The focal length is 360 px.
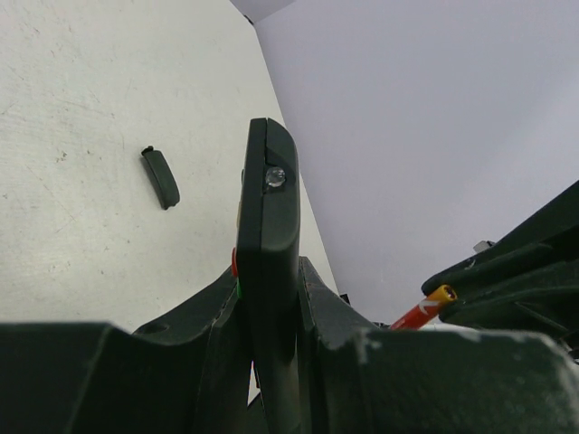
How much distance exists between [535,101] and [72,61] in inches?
31.71

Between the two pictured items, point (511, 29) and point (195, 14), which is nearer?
point (195, 14)

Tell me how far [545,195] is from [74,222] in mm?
812

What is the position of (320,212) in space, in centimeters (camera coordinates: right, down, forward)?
(8.1, -2.0, 87.7)

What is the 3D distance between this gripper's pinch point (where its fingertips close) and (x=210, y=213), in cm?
29.6

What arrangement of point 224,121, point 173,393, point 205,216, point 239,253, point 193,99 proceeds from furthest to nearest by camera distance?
point 224,121, point 193,99, point 205,216, point 239,253, point 173,393

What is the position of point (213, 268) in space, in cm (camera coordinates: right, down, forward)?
(-8.4, 5.4, 40.2)

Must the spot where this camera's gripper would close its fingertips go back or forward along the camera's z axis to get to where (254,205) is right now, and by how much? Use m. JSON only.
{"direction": "back", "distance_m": 0.070}

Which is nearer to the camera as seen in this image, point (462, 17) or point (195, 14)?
point (195, 14)

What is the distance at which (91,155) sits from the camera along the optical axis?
11.48 inches

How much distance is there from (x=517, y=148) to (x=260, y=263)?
823mm

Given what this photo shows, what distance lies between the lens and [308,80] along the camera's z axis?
881mm

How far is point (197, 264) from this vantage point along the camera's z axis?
1.240 ft

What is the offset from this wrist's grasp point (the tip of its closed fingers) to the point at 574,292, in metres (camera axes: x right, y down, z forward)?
(0.142, 0.017, 0.019)

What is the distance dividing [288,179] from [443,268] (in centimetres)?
78.2

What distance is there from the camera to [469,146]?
2.483 ft

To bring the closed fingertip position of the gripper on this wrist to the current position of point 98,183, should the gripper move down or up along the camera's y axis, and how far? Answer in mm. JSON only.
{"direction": "up", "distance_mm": 47}

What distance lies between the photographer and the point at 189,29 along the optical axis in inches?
20.93

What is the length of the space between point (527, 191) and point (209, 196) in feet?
2.144

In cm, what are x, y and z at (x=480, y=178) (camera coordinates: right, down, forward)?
(41.0, -9.0, 75.0)

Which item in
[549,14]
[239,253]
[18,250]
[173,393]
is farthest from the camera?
[549,14]

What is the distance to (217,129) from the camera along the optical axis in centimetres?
51.8

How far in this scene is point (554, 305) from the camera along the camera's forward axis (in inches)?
7.50

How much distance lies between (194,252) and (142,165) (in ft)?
0.339

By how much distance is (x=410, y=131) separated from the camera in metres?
0.799

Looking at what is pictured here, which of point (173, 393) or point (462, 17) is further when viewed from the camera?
point (462, 17)

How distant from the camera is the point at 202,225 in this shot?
407 millimetres
